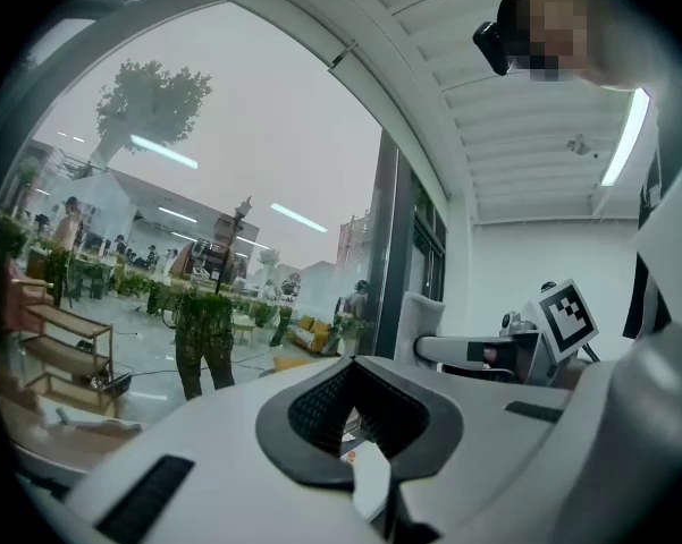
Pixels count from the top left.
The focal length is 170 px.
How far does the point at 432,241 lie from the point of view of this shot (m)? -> I'd say 1.372 metres.
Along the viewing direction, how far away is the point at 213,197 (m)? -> It's about 0.589 metres away.
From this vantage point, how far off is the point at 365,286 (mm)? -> Close to 1036 millimetres.
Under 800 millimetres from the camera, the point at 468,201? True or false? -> false
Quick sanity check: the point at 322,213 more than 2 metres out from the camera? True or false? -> false
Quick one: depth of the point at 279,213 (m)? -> 0.778 metres from the camera.
